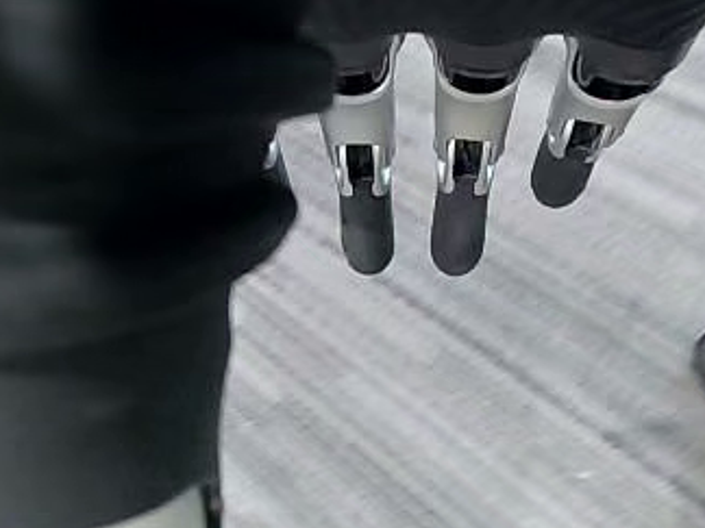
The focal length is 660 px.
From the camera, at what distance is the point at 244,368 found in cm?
68.6

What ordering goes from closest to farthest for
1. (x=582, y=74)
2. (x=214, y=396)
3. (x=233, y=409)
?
(x=214, y=396) → (x=582, y=74) → (x=233, y=409)

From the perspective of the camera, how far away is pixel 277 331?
2.219ft

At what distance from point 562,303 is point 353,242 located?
1.373 feet

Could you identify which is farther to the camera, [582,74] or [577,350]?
[577,350]

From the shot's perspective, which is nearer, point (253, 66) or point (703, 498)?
point (253, 66)

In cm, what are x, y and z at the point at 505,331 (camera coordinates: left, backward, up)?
(-13.5, -56.2, -5.9)

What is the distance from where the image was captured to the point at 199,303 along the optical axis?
0.198 feet

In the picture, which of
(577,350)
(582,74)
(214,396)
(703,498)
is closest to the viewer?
(214,396)

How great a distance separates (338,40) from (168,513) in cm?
5.6

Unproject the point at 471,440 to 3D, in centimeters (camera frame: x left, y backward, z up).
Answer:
(-10.4, -55.6, -15.4)

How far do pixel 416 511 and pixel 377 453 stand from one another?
6.3 centimetres

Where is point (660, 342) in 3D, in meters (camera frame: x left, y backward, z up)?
(-0.246, -0.501, -0.063)

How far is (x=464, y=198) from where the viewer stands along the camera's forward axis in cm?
15.9

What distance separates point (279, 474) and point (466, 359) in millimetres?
221

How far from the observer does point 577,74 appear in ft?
0.39

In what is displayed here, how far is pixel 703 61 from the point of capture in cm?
53.2

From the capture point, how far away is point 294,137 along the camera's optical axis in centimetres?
71.5

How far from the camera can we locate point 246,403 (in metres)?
0.68

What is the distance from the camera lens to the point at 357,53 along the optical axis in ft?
0.33

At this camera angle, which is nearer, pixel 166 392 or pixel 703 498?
pixel 166 392

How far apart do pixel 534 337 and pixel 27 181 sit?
536mm

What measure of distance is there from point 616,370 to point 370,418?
226 millimetres
